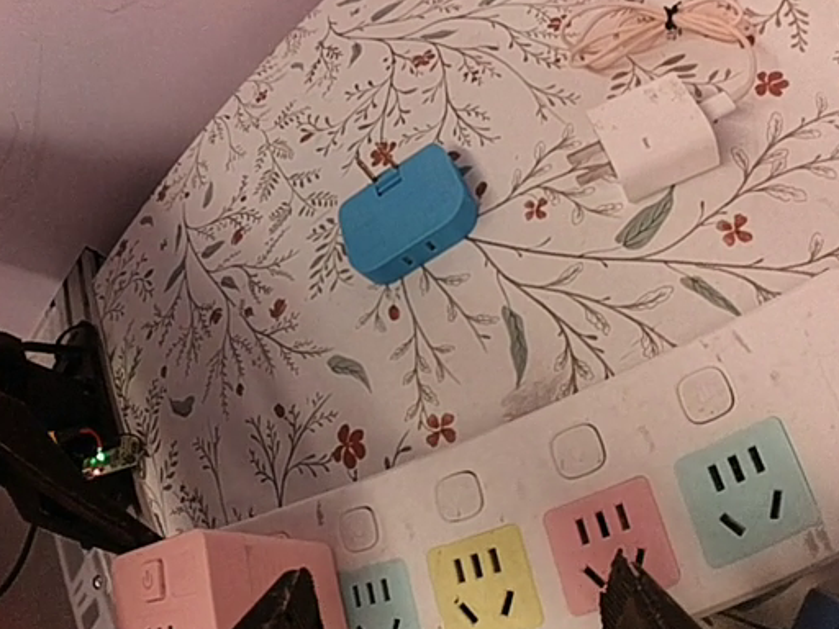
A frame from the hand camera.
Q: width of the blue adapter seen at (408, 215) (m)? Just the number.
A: 0.067
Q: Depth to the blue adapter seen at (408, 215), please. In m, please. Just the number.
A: 0.255
